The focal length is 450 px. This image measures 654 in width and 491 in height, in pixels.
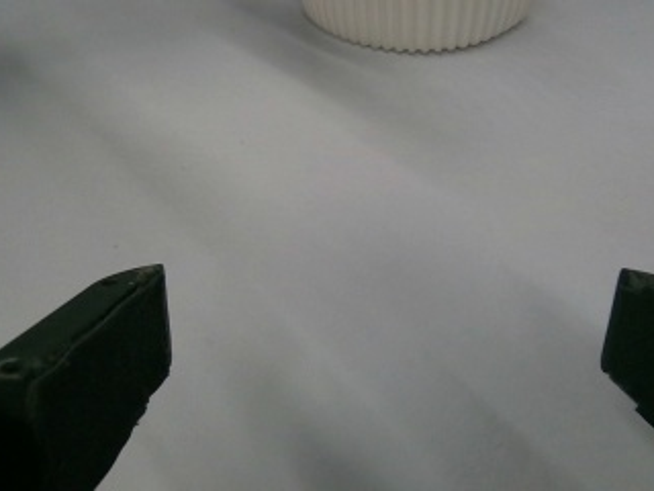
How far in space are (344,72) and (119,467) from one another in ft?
0.676

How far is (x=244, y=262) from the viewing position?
0.164m

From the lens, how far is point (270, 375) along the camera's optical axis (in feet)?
0.441

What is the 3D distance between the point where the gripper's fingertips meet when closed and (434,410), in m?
0.043

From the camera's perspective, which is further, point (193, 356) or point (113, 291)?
point (193, 356)

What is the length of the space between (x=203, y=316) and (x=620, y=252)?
0.142 metres

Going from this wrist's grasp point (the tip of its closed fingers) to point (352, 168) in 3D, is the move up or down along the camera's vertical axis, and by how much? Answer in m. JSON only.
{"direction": "up", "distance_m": 0.039}

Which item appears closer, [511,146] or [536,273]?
[536,273]

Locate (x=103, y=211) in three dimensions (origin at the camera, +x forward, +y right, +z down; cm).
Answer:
(19.3, -9.6, -1.4)

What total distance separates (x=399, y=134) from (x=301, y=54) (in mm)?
98

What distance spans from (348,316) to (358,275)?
0.054ft

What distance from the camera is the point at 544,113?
0.198m

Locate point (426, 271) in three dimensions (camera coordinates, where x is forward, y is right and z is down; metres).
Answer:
(0.151, 0.034, 0.009)

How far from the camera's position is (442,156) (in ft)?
0.616

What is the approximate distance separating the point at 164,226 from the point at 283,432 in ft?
0.328

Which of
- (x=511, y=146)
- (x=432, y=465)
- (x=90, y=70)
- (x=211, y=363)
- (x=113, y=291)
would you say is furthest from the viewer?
(x=90, y=70)

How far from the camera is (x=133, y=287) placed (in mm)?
79

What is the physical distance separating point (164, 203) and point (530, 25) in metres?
0.223

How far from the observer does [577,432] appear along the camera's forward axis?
0.112m

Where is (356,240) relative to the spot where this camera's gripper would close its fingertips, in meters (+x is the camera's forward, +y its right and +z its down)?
(0.052, -0.001, -0.008)

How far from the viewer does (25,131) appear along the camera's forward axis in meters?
0.244

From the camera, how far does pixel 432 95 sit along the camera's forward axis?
217 mm

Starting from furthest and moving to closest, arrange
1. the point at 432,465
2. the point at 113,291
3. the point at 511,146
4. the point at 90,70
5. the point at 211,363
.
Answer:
the point at 90,70
the point at 511,146
the point at 211,363
the point at 432,465
the point at 113,291

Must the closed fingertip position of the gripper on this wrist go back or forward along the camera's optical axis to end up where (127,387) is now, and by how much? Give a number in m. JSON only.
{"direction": "back", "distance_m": 0.038}

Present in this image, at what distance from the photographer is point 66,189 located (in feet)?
0.679

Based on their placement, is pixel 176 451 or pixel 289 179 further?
pixel 289 179

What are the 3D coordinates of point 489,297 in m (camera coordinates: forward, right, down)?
(0.141, 0.052, 0.017)
